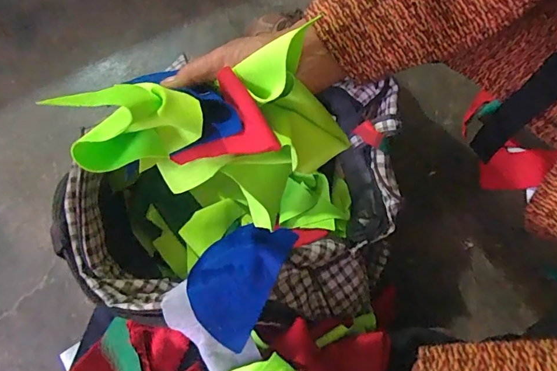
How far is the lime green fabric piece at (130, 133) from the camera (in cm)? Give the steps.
Edges: (70, 149), (202, 121)
Physical span ≈ 9.5 cm
Span in the image = √((202 - 70)² + (149 - 121)²) = 135 px
Focal length ≈ 410 px
Distance = focal length · physical span / span in the image = 410 · 9.5 / 135 = 28.9 cm
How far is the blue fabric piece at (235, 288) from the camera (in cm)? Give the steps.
Edges: (288, 229), (229, 350)
Physical span ≈ 16.1 cm
Span in the image = √((288 - 229)² + (350 - 229)²) = 135 px
Distance = focal length · physical span / span in the image = 410 · 16.1 / 135 = 48.9 cm
